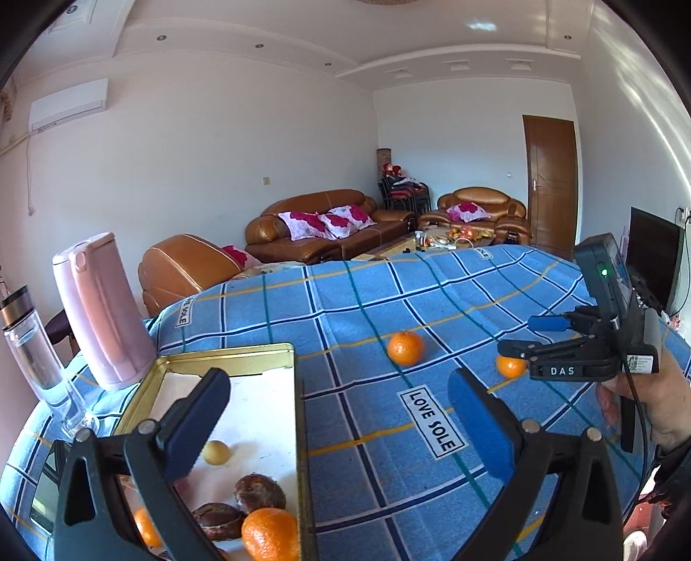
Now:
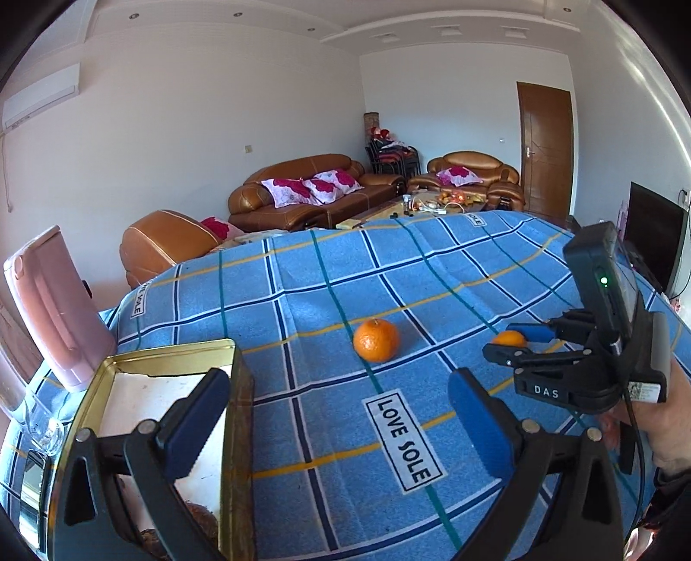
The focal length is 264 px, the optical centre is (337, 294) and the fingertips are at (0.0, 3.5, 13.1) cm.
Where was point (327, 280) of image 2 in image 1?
[360, 303]
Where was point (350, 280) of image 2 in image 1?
[379, 303]
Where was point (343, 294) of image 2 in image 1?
[374, 314]
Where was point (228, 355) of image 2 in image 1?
[285, 358]
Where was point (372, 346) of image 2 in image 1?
[404, 351]
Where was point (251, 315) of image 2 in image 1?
[295, 330]
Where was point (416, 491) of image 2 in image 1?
[445, 457]
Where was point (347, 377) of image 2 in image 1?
[382, 377]
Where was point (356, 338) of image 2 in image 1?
[390, 345]
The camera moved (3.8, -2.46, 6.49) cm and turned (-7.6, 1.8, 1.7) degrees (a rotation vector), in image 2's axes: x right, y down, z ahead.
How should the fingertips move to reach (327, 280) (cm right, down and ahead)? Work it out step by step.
In image 1: (360, 303)
Lens distortion: small
With the camera's turn undone = (360, 303) rotated by (7.6, -1.8, -1.7) degrees = (351, 267)
Disparity in x = 351 - 327 = 24 px
Pixels from centre = 351 - 337 = 14 px
Depth = (focal length · move right - pixels from centre · move ahead) / disparity = (264 · 3.8 - 14 · 6.49) / 24 = (1003.2 - 90.86) / 24 = 912.34 / 24 = 38.0 cm
Right of the camera = (x - centre x) · depth / focal length = (327 - 337) · 38.0 / 264 = -1.4 cm
Down from the camera = (y - centre y) · depth / focal length = (280 - 294) · 38.0 / 264 = -2.0 cm
From the fingertips = (right, down, depth) - fingertips = (-1.4, -2.0, 38.0) - (0.0, 3.5, 13.1) = (-1.4, -5.5, 24.9) cm
Between the fingers? no
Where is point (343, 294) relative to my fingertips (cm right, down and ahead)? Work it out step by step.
In image 1: (374, 314)
Lens distortion: small
With the camera's turn undone = (374, 314) rotated by (7.6, -1.8, -1.7) degrees = (366, 278)
Disparity in x = 366 - 343 = 23 px
Pixels from centre = 366 - 337 = 29 px
Depth = (focal length · move right - pixels from centre · move ahead) / disparity = (264 · 3.8 - 29 · 6.49) / 23 = (1003.2 - 188.21) / 23 = 814.99 / 23 = 35.4 cm
Right of the camera = (x - centre x) · depth / focal length = (343 - 337) · 35.4 / 264 = 0.8 cm
Down from the camera = (y - centre y) · depth / focal length = (294 - 294) · 35.4 / 264 = 0.0 cm
From the fingertips = (right, down, depth) - fingertips = (0.8, 0.0, 35.4) - (0.0, 3.5, 13.1) = (0.8, -3.5, 22.3) cm
Between the fingers? no
